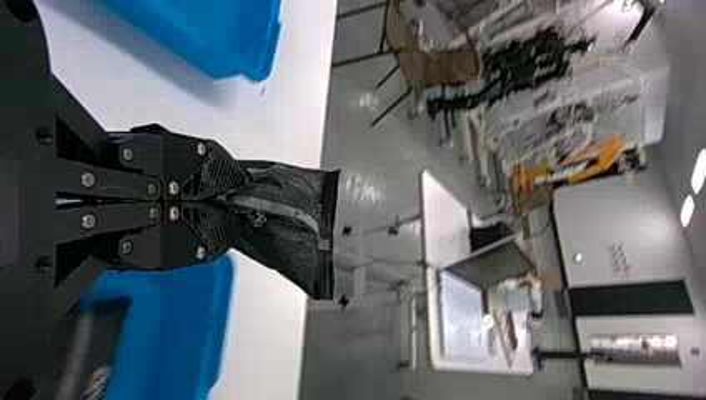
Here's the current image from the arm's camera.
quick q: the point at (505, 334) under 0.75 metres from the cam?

no

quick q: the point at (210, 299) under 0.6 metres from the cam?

yes

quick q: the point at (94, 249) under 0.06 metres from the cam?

no

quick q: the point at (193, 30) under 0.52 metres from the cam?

yes

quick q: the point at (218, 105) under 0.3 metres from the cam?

no

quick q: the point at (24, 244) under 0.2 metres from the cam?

yes

